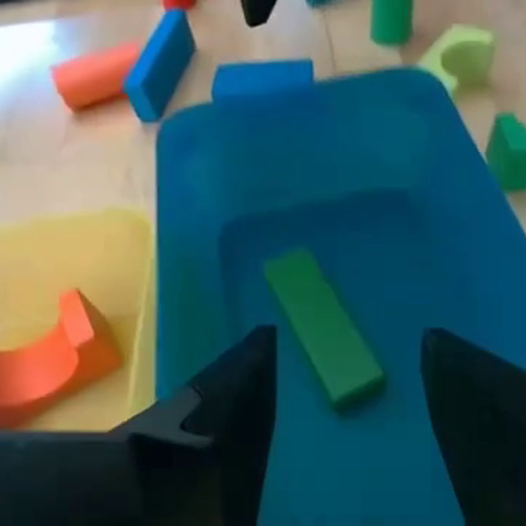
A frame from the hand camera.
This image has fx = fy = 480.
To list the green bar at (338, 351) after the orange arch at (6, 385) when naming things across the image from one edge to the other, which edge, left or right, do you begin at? left
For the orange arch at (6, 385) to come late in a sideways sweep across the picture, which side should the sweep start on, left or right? right
